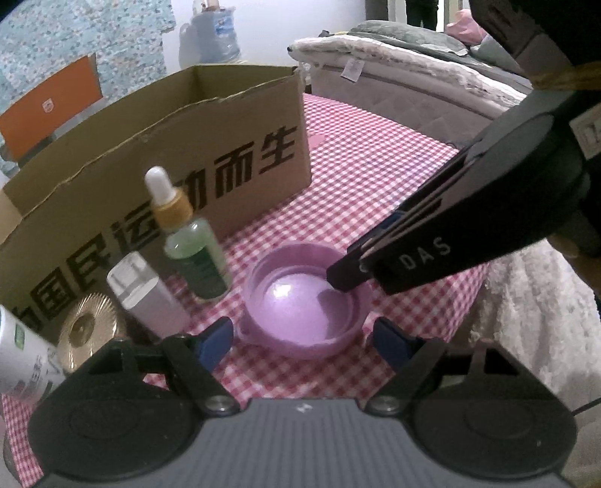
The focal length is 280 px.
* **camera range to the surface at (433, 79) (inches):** 17.4
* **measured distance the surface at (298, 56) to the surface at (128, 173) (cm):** 74.8
